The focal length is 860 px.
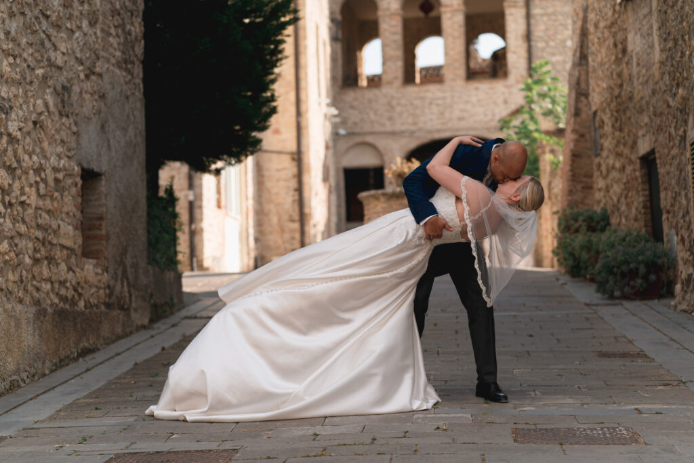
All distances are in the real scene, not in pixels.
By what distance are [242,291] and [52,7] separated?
3540 millimetres

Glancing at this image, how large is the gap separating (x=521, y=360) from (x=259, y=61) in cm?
624

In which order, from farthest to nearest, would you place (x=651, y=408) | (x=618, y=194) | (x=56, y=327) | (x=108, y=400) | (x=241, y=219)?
(x=241, y=219) → (x=618, y=194) → (x=56, y=327) → (x=108, y=400) → (x=651, y=408)

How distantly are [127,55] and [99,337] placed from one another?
3.09 meters

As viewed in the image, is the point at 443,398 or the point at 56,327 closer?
the point at 443,398

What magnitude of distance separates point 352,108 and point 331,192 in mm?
3937

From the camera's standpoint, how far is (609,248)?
423 inches

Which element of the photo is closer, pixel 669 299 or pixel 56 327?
pixel 56 327

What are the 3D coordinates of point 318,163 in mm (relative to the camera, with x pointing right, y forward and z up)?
(-878, 27000, 2138)

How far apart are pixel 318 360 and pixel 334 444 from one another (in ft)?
2.64

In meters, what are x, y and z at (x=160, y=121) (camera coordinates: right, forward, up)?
(-2.26, 10.52, 1.34)

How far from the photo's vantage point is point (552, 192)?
18.6 metres

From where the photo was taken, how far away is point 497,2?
34531mm

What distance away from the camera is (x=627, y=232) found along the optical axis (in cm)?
1070

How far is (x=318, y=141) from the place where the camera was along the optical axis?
26.9 meters

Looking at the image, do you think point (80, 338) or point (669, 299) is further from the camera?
point (669, 299)

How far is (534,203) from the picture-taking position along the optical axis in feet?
15.5

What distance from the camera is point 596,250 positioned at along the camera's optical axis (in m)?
12.0

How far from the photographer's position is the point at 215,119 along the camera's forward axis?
1061 cm

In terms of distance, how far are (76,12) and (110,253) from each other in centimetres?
227

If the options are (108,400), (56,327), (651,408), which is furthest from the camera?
(56,327)

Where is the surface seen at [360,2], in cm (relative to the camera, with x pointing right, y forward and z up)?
(56, 3481, 922)

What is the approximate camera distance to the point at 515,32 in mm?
31750
